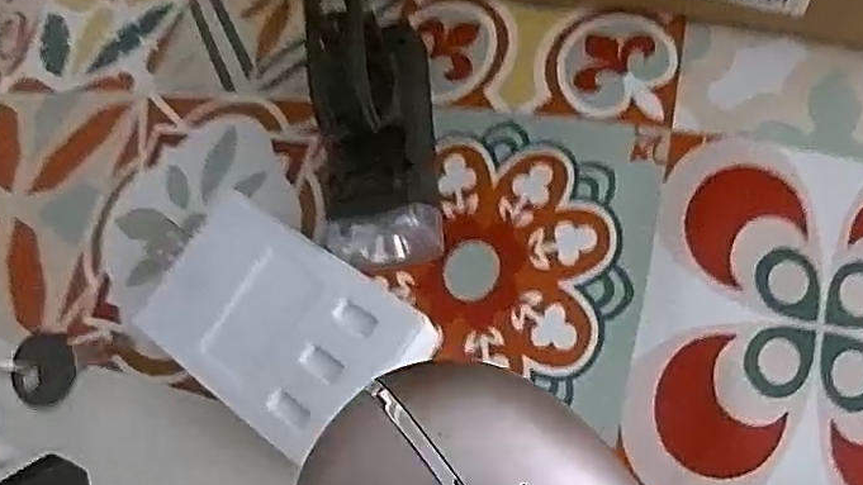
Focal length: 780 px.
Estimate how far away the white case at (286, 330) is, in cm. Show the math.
Actual size ≈ 4.7 cm
Edges: (229, 408), (339, 260)
Size in pixels = √((339 − 229)² + (408 − 260)²) = 184 px
Distance from the camera = focal length × actual size ÷ size in pixels = 780 × 4.7 ÷ 184 = 19.9 cm
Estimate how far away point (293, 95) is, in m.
0.236
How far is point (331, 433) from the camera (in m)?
0.106
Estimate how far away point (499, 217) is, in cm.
20.8
